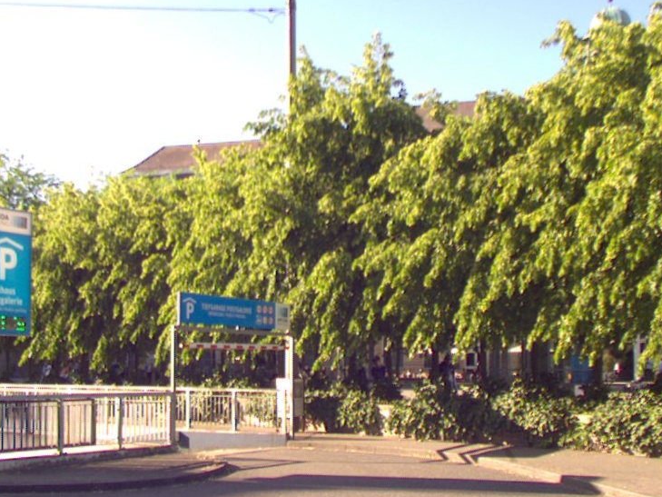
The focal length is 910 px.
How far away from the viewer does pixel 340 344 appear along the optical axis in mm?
20015

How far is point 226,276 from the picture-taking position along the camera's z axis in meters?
23.2

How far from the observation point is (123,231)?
27895 millimetres

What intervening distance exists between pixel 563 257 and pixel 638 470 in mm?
3784

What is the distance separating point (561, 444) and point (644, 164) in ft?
16.5

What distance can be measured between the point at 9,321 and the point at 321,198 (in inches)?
428

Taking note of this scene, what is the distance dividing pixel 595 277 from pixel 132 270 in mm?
15224

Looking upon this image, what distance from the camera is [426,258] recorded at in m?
17.8

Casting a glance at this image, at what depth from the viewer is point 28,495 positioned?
1112 cm

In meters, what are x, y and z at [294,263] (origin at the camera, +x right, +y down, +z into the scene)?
(-0.84, 0.32, 20.25)

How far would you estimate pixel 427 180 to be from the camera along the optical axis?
18.3 m

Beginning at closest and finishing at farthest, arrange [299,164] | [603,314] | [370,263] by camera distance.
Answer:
[603,314] → [370,263] → [299,164]

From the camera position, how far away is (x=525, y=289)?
1585 centimetres

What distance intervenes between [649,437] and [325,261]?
6.93 m

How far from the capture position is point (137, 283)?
26.2 meters

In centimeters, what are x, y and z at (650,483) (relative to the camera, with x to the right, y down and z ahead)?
(402, 293, 1195)

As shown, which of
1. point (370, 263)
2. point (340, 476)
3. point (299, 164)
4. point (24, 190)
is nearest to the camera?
point (340, 476)

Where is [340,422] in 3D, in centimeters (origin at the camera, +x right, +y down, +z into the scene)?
(20, 379, 2036)

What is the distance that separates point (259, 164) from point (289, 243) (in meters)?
3.78

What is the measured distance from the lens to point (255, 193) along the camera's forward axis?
1968 centimetres

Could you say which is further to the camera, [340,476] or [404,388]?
[404,388]

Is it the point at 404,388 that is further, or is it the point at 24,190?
the point at 24,190

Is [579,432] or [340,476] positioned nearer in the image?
[340,476]
